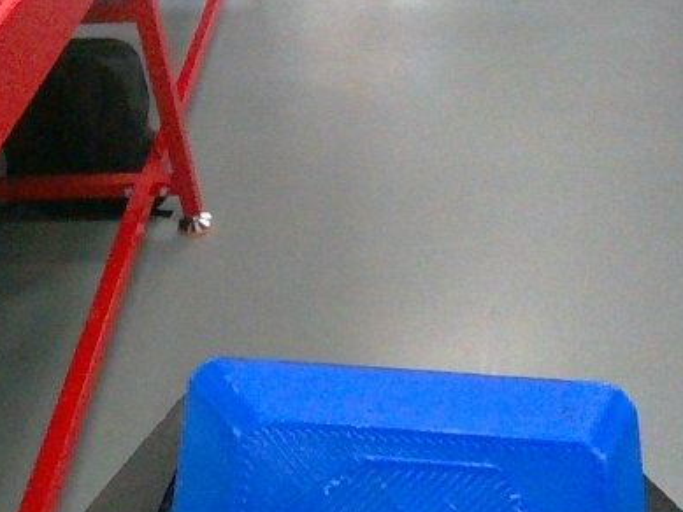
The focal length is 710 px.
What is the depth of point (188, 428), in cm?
6.9
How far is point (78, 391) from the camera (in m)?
1.195
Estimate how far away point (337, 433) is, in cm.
6.2
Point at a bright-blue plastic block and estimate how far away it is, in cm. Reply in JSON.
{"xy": [401, 505], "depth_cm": 6.1}
